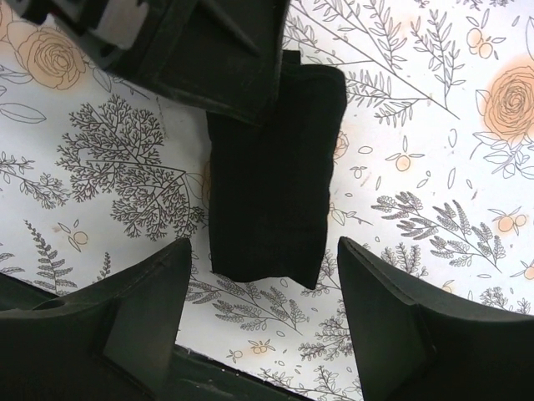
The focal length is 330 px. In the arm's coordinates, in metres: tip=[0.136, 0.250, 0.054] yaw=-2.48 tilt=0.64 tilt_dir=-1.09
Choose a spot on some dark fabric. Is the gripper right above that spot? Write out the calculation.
Dark fabric: pixel (271, 170)
Where the gripper would land: (263, 243)
Error right in the image ≈ 0.004 m
Error up in the image ≈ 0.034 m
Image right, in the arm's axes = (cos(yaw), sin(yaw)) = (cos(-2.48), sin(-2.48)) = (-0.789, -0.614)
Image up, in the arm's axes = (-sin(yaw), cos(yaw)) = (0.614, -0.789)
Move = error right × image right + error up × image up = 0.004 × (-0.789, -0.614) + 0.034 × (0.614, -0.789) = (0.018, -0.029) m
Target = tip + move = (0.136, 0.250) + (0.018, -0.029) = (0.154, 0.221) m
Length of the move = √(0.018² + (-0.029)²) = 0.034 m
Lined up (within 0.02 m)? 0.034 ≥ 0.02, so no
